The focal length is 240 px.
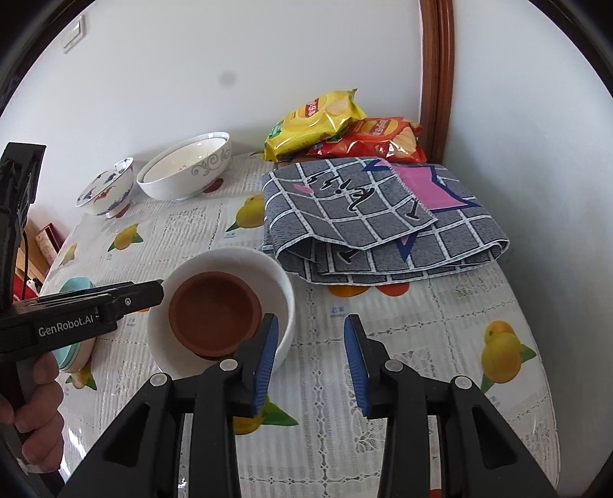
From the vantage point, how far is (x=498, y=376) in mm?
146

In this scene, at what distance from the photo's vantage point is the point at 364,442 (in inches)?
5.39

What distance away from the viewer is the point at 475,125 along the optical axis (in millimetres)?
323

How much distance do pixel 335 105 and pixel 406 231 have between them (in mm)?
236

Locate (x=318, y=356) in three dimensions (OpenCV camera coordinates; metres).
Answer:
(0.007, 0.080, 0.189)

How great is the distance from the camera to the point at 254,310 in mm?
176

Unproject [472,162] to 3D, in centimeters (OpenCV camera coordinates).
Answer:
(33.1, -20.3, 36.9)

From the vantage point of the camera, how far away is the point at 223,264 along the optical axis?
0.200 m

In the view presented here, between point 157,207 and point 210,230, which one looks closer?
point 210,230

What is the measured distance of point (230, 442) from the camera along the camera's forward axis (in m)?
0.046

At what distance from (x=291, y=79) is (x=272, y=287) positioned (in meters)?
0.443

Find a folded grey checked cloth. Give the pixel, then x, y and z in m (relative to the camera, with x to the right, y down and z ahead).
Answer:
(368, 222), at (0.061, -0.041, 0.245)

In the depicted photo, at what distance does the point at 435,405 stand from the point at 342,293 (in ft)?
0.540

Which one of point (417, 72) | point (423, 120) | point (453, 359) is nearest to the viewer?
point (453, 359)

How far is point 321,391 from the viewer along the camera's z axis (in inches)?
6.65

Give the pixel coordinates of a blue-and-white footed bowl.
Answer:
(107, 192)

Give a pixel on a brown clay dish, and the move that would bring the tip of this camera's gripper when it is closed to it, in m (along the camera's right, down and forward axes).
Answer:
(215,307), offset (-0.079, 0.000, 0.048)

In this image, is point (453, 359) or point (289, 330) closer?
point (289, 330)

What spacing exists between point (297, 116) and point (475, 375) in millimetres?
447

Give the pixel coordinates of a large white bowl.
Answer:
[180, 180]

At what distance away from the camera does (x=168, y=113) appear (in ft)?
1.260
